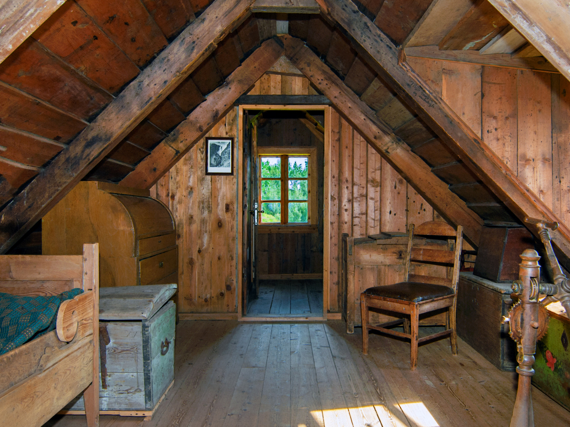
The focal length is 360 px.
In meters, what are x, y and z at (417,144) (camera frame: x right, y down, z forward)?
(1.01, -0.53, 2.78)

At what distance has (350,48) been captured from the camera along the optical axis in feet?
8.47

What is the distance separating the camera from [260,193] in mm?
5723

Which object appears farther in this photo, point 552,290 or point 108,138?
point 108,138

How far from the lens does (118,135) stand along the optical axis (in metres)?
2.18

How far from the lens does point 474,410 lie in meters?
1.79

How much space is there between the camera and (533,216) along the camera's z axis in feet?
6.80

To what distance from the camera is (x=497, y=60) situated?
203 cm

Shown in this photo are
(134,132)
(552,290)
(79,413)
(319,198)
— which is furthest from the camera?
(319,198)

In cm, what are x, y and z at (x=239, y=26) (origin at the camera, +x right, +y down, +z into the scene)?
(-34, -139, 268)

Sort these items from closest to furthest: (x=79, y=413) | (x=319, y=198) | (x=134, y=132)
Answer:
(x=79, y=413), (x=134, y=132), (x=319, y=198)

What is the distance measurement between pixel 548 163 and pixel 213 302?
273 centimetres

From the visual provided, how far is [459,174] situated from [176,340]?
2.45m

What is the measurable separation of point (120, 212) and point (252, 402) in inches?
56.5

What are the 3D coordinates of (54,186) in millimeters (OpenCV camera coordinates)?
(-1378, -160, 2147)

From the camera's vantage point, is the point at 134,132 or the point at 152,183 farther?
the point at 152,183

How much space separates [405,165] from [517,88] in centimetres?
102

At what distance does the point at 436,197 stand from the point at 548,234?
5.89 feet

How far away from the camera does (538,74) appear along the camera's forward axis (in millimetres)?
2029

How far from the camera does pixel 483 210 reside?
2712mm

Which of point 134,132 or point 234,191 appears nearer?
point 134,132

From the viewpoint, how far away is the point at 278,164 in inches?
225

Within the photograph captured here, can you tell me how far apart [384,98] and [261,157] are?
326 centimetres
